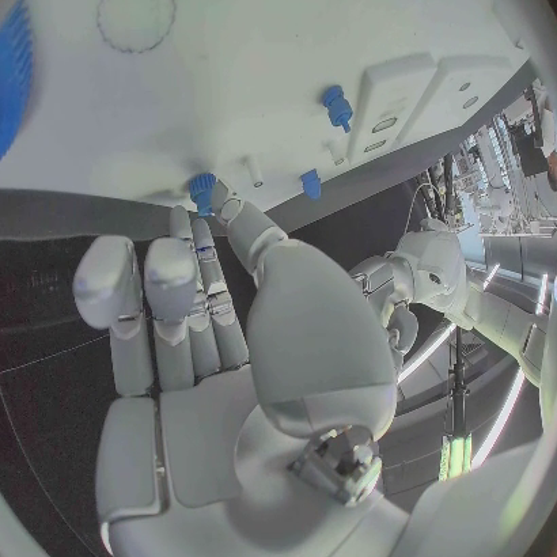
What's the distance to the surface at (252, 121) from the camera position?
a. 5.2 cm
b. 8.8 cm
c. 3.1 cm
b. 8.8 cm
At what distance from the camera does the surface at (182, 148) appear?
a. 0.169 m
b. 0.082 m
b. 0.082 m
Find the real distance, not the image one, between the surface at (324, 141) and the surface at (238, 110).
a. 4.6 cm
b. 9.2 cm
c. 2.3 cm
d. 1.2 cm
b. 9.2 cm
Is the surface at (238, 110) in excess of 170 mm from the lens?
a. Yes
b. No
b. No
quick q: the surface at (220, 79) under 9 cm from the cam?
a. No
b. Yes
b. Yes
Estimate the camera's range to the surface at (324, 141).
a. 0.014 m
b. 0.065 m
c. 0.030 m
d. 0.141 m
d. 0.141 m
